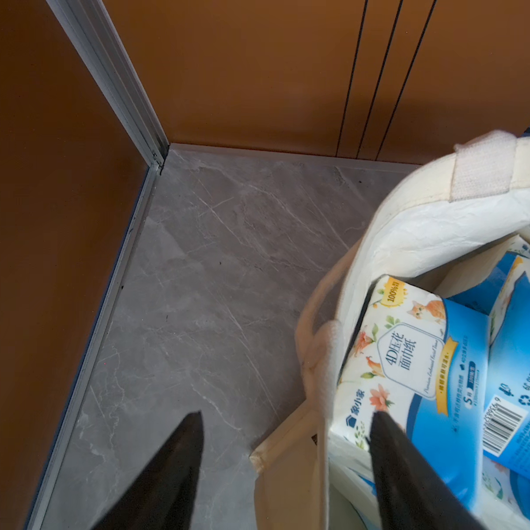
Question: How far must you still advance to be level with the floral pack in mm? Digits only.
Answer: 87

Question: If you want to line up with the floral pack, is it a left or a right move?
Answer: right

